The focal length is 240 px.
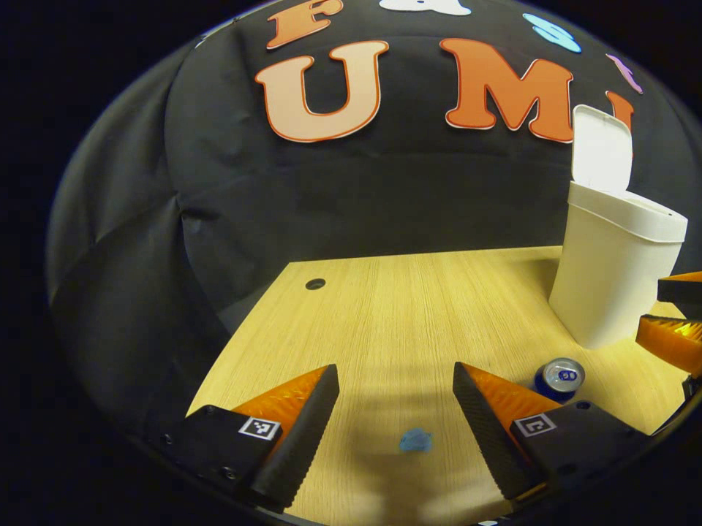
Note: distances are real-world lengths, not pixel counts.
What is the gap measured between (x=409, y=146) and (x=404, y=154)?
0.03 m

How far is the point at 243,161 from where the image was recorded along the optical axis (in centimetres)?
52.3

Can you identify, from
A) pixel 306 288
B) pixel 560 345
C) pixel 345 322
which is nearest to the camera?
pixel 560 345

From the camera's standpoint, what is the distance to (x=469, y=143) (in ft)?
1.43

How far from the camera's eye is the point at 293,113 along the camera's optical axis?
1.488ft

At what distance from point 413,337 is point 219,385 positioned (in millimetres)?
322

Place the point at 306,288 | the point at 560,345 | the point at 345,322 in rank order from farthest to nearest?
the point at 306,288
the point at 345,322
the point at 560,345

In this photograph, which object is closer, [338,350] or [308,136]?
[338,350]

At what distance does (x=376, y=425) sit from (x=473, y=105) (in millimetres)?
693

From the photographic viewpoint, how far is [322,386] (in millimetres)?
120

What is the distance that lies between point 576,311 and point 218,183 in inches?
33.38

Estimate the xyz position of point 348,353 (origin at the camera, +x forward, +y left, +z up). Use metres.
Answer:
(0.320, 0.008, -0.149)

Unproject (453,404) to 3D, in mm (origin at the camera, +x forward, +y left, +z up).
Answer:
(203, -108, -185)

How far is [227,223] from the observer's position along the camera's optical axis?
59.7 cm

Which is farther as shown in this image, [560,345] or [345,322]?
[345,322]

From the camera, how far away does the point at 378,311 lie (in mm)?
402

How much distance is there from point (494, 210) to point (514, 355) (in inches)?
17.33

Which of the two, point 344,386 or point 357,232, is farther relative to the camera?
point 357,232

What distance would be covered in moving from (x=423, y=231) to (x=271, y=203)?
1.308 feet

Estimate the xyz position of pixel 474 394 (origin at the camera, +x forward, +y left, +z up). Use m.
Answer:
(0.093, -0.062, -0.080)

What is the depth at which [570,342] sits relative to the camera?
8.32 inches

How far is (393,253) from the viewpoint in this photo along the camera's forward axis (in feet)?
1.99

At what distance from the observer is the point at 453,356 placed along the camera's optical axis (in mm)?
270
